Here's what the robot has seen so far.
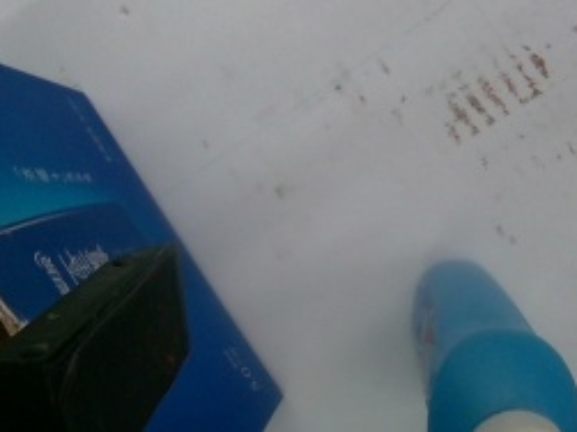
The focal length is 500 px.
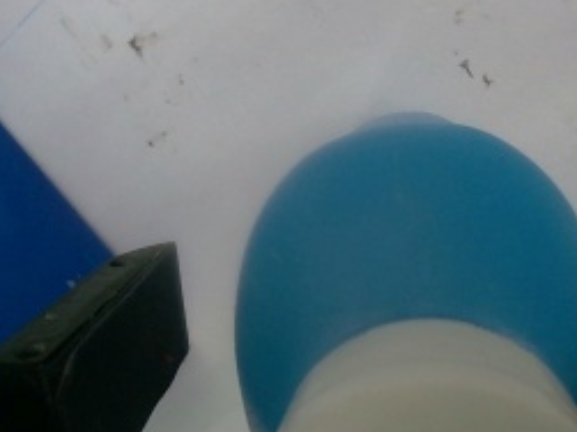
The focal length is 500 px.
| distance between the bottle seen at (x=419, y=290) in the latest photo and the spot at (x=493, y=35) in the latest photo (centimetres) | 16.3 |
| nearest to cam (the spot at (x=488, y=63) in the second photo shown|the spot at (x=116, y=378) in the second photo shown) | spot at (x=116, y=378) in the second photo shown |
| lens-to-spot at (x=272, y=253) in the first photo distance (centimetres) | 32.4 |
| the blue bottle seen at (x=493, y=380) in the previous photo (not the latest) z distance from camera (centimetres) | 14.4 |
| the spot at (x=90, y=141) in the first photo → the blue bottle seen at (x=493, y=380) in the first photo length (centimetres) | 25.9 |
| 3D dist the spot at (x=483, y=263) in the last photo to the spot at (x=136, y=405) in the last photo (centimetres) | 6.1 |
